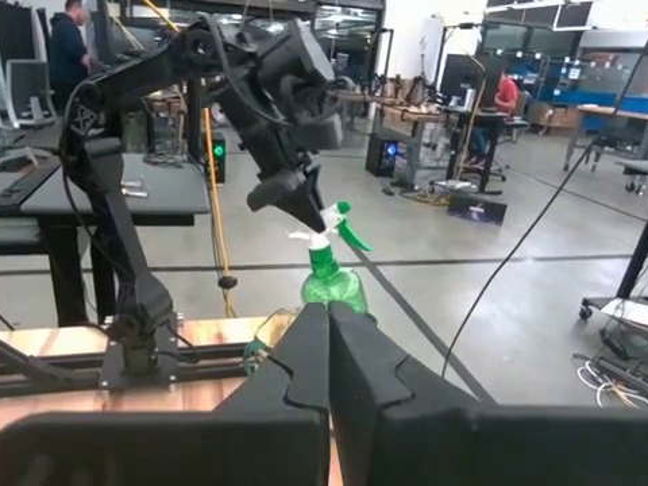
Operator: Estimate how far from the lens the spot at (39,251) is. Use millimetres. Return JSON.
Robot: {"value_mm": 1044}
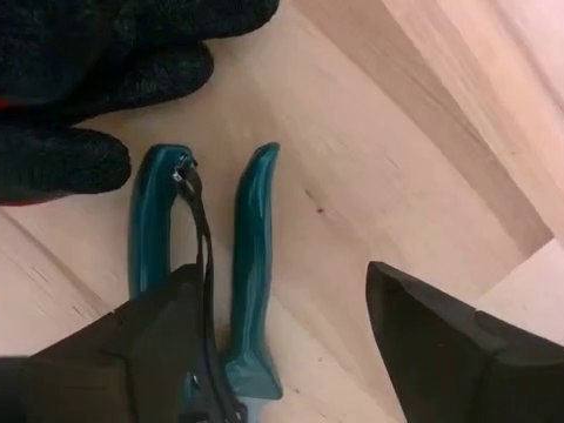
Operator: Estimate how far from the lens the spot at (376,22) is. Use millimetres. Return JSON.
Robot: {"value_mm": 125}
